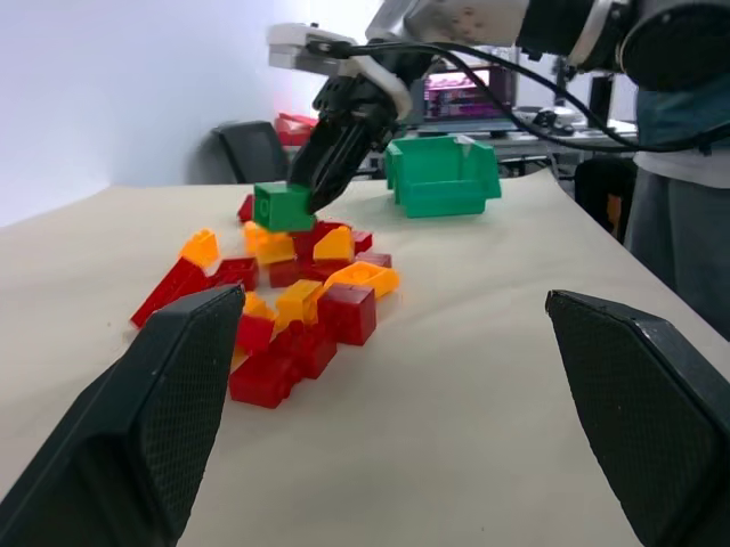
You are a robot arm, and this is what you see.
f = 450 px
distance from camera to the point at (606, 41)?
Looks like 300 millimetres.
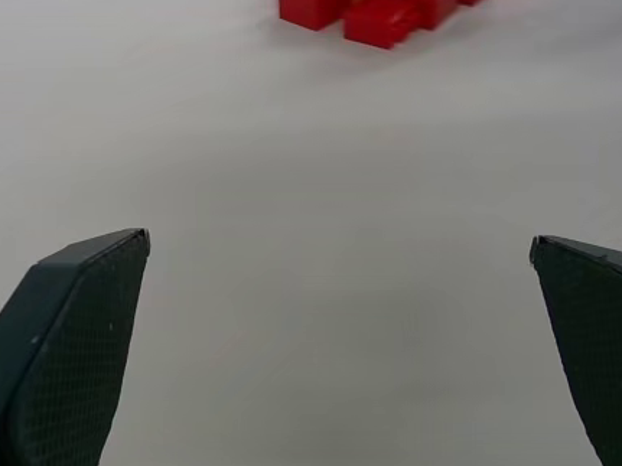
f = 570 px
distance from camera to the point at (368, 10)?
Looks like 269 millimetres.
